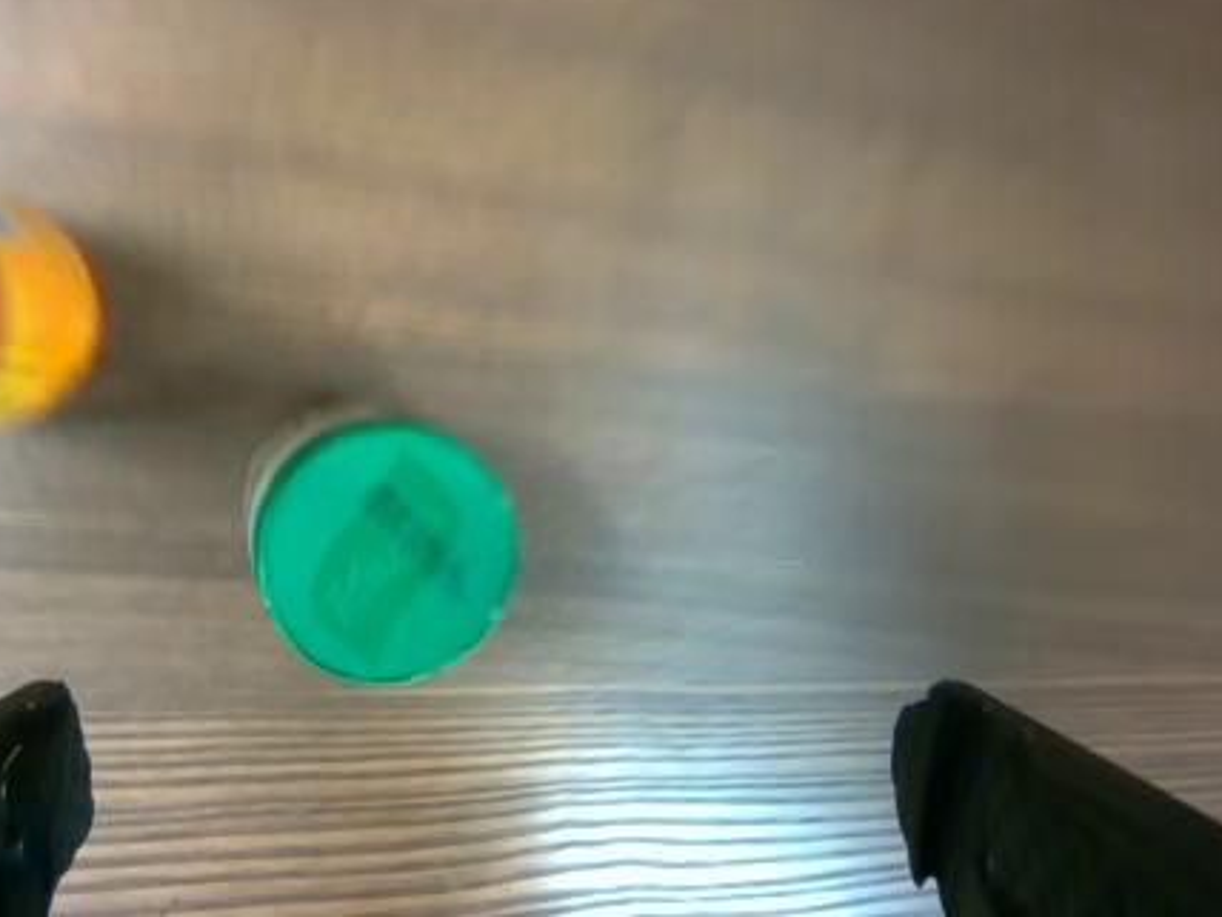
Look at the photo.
the broad green lid at <384, 541> width estimate: 6 cm
